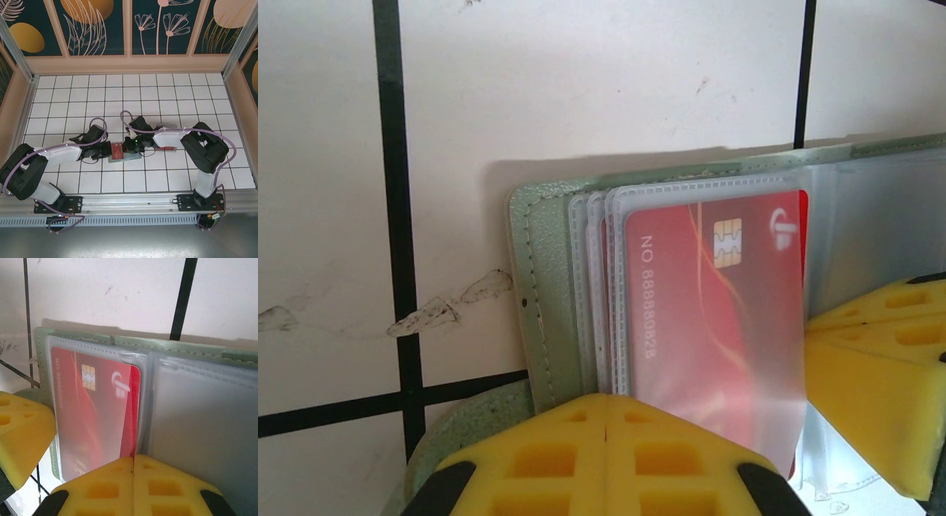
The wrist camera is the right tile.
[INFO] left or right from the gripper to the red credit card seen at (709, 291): right
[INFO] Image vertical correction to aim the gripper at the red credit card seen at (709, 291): up
